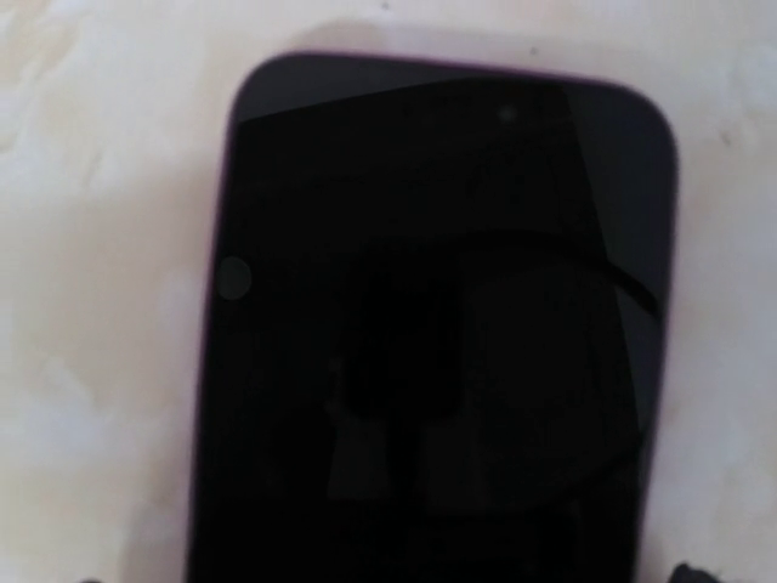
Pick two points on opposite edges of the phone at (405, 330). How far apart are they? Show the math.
Actual span ≈ 7.1 cm
Opposite edges: (208, 314), (660, 351)
Apparent span = √((660 − 208)² + (351 − 314)²) = 454 px
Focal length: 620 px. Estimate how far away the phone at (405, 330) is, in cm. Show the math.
Distance from the camera = focal length × actual span ÷ apparent span = 620 × 7.1 ÷ 454 = 9.7 cm
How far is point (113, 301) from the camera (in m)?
0.101
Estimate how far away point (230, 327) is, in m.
0.092
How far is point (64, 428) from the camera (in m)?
0.100
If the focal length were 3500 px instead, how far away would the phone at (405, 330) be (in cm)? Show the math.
Distance from the camera = focal length × actual span ÷ apparent span = 3500 × 7.1 ÷ 454 = 54.7 cm
